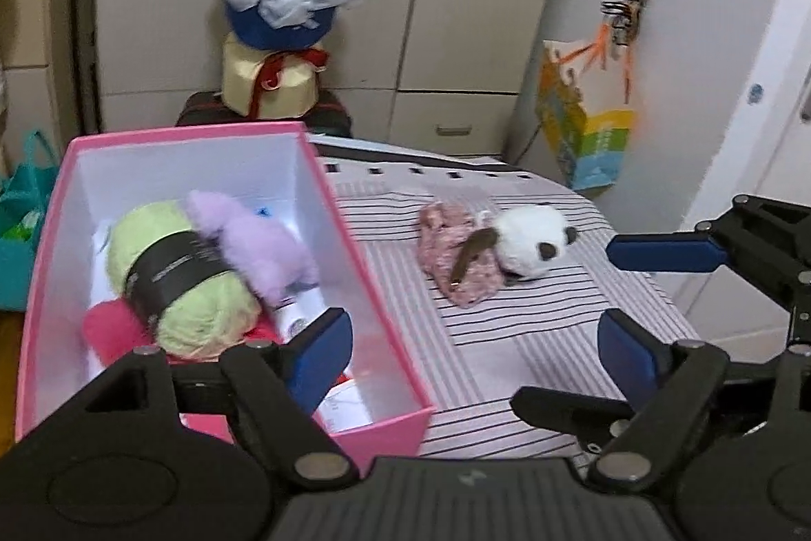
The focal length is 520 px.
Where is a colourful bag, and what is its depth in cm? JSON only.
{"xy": [584, 112], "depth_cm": 88.3}
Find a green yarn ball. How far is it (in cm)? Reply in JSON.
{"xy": [209, 318], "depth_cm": 28.7}
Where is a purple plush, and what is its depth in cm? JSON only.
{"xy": [258, 246], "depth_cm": 32.7}
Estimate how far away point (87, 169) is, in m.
0.340
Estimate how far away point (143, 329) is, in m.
0.284
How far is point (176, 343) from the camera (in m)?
0.278
